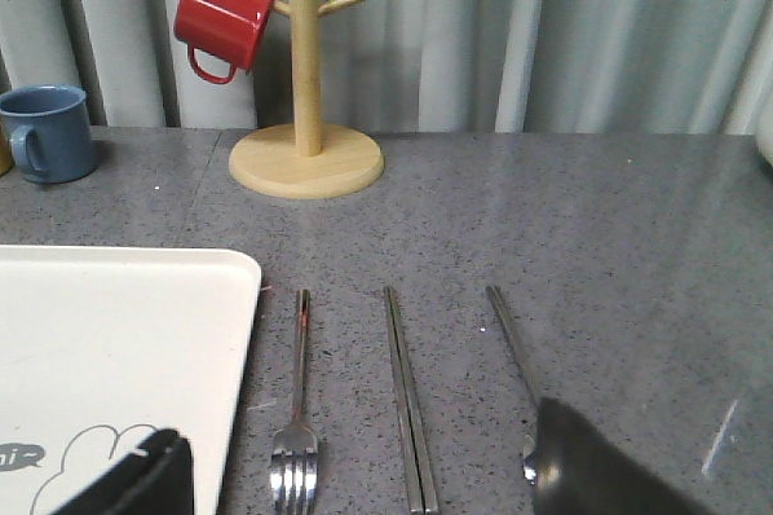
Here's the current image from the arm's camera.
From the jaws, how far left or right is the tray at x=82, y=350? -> Roughly 17.5 centimeters left for the tray at x=82, y=350.
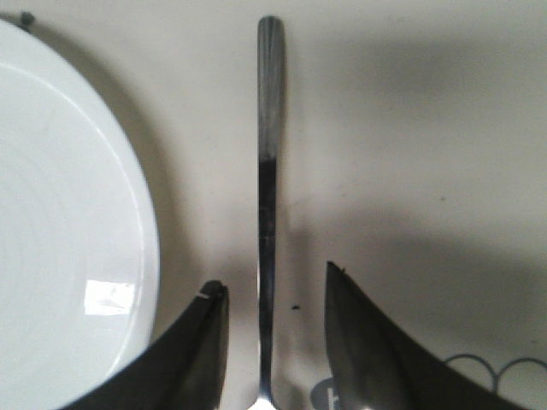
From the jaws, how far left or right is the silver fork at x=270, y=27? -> Roughly 0.4 centimeters left for the silver fork at x=270, y=27.
